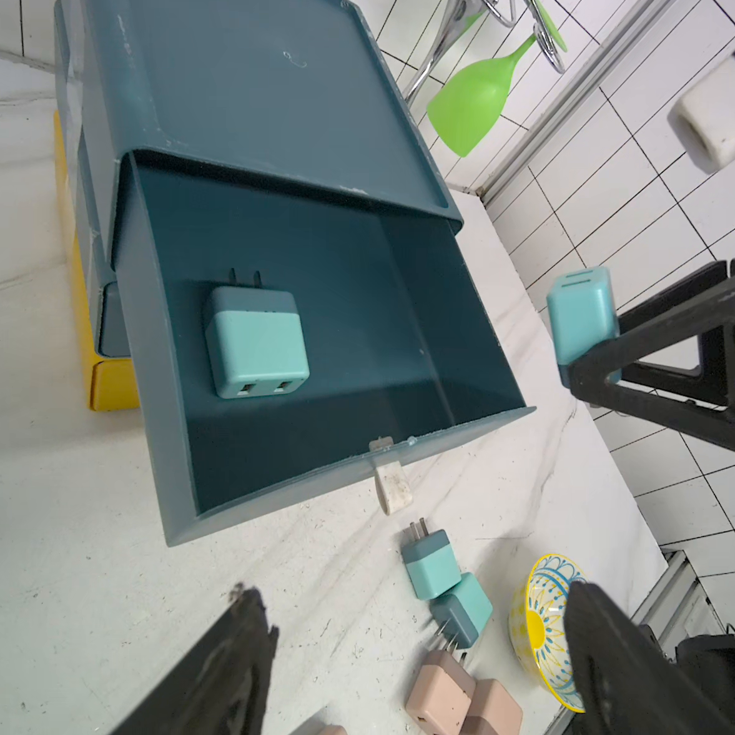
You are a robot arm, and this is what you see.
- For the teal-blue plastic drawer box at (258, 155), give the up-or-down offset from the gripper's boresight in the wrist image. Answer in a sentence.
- In the eye-in-hand camera, the up/down gap between the gripper's aim and the teal-blue plastic drawer box at (258, 155) is 3.2 inches up.
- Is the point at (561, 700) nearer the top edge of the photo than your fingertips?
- No.
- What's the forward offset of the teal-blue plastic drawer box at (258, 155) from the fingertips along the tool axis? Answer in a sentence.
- Ignoring sideways offset, the teal-blue plastic drawer box at (258, 155) is ahead of the fingertips along the gripper's axis by 5.4 inches.
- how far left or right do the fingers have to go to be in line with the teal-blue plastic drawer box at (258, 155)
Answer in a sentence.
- The left-right offset of the teal-blue plastic drawer box at (258, 155) with respect to the end effector is 2.5 inches left.
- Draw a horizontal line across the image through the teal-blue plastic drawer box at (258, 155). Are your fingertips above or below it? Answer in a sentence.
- In the image, the fingertips are below the teal-blue plastic drawer box at (258, 155).
